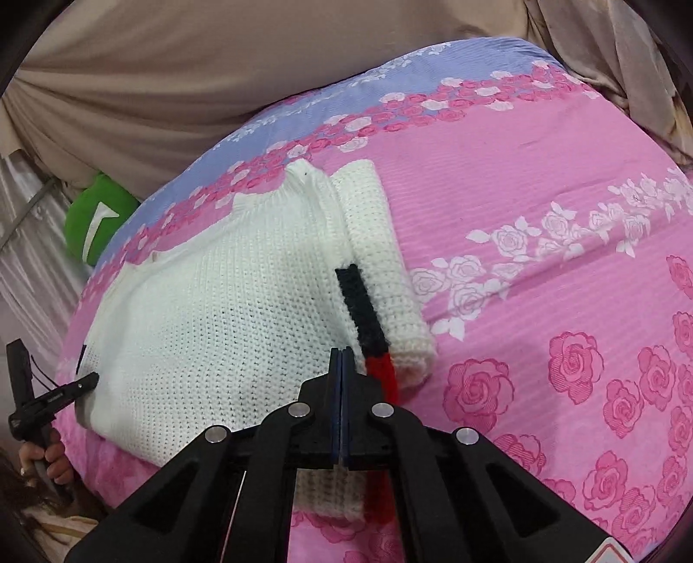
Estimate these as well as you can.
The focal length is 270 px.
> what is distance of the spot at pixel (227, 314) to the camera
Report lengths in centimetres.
Its depth is about 16.8 cm.
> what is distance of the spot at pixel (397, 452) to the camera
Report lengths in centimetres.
Its depth is about 6.1 cm.
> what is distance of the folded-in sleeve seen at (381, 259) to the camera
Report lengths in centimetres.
Its depth is about 14.4 cm.
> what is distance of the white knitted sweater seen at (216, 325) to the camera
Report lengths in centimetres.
Its depth is about 16.7 cm.
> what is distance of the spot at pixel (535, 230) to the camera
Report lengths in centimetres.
Its depth is about 14.4 cm.
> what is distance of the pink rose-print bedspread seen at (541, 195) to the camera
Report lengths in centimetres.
Its depth is about 15.6 cm.
